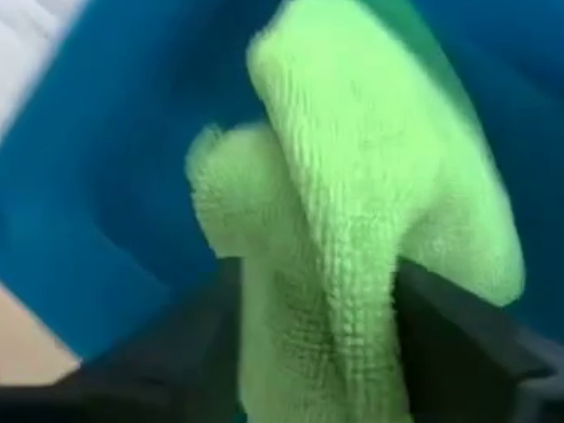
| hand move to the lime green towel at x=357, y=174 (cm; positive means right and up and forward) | [+0.7, +2.4, -0.2] |
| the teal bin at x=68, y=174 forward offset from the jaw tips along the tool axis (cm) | 12.6 |
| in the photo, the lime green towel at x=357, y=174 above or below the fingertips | above |
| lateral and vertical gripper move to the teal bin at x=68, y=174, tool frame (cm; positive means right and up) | [-10.1, -2.0] |
